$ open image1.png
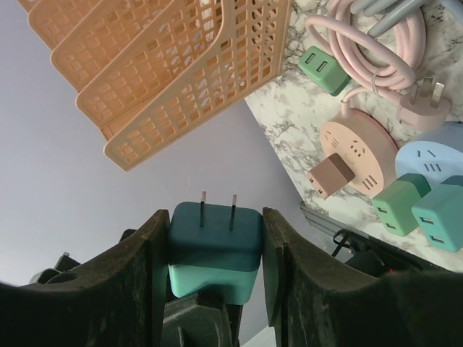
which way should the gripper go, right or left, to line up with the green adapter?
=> right
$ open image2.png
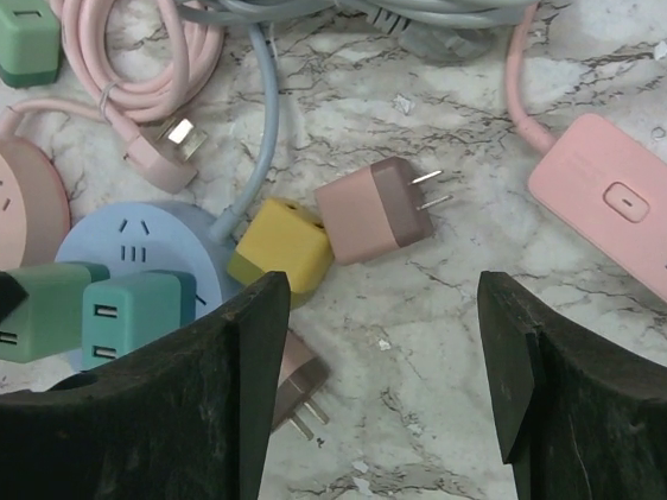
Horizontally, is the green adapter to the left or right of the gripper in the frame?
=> left
